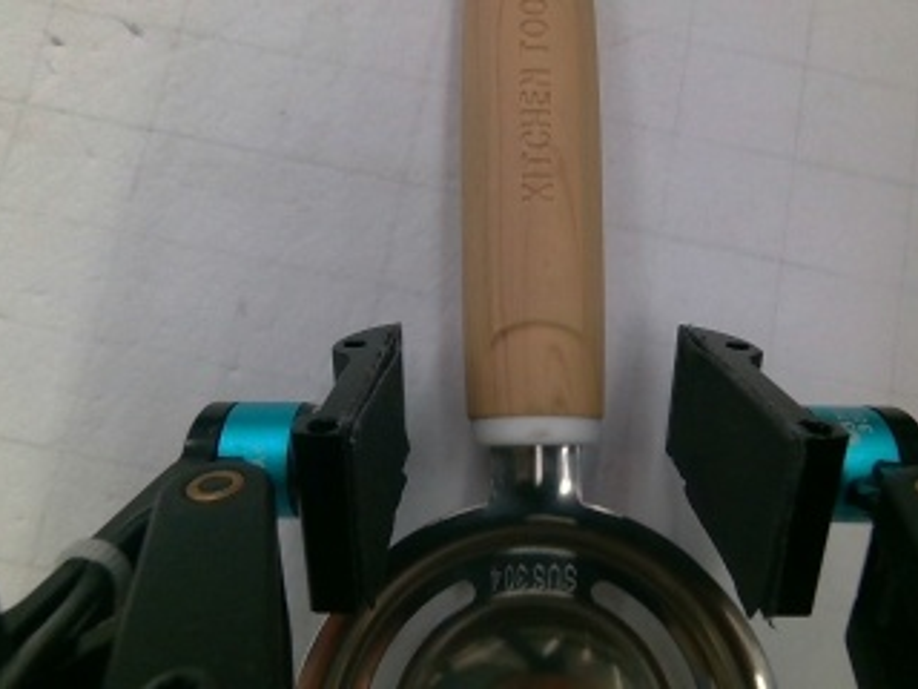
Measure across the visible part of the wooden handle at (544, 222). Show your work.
True span: about 2.2 cm
Endpoints: (463, 222), (601, 222)
Span in the image = 601 - 463 = 138 px
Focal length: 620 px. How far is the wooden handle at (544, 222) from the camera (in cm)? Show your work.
Distance = focal length * true span / span in the image = 620 * 2.2 / 138 = 9.9 cm
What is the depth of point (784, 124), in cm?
11.7
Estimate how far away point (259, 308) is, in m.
0.108
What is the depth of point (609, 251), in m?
0.112
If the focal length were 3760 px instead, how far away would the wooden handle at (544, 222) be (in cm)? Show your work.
Distance = focal length * true span / span in the image = 3760 * 2.2 / 138 = 59.9 cm
